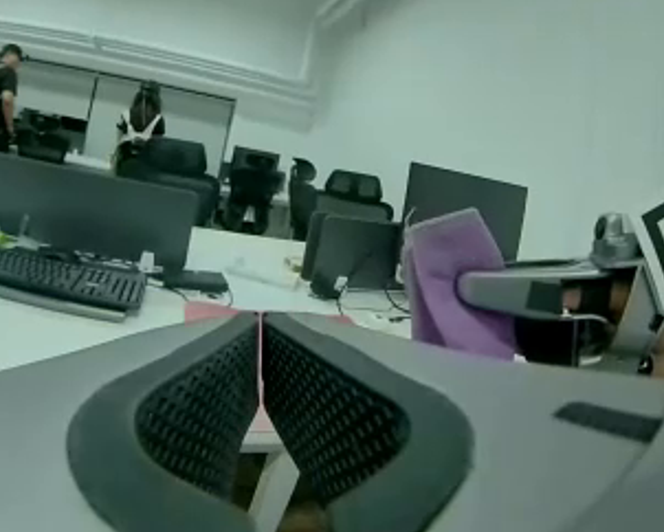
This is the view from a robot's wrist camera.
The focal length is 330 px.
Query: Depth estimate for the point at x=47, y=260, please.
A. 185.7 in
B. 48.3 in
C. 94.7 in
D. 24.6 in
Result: D
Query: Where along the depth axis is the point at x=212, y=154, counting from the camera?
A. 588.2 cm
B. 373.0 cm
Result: B
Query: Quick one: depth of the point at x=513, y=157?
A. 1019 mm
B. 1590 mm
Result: B
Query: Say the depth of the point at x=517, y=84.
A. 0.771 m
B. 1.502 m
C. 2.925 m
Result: B
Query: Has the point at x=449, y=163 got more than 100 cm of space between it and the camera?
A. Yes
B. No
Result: A
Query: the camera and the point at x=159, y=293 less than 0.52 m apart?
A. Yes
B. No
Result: B
